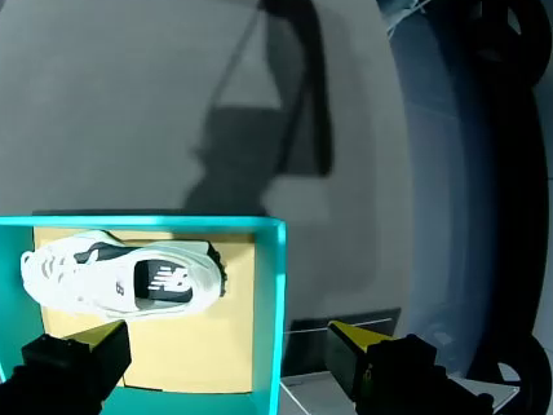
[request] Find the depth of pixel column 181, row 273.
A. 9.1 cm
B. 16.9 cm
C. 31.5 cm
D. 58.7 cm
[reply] C
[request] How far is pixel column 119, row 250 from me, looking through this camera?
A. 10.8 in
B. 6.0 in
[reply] A
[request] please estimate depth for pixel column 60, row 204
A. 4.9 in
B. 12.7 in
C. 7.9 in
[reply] B
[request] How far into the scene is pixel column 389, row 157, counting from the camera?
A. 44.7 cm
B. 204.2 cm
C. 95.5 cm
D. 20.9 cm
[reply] A
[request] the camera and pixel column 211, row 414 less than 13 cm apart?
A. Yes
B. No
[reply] B
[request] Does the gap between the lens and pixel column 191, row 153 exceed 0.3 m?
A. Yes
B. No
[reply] A
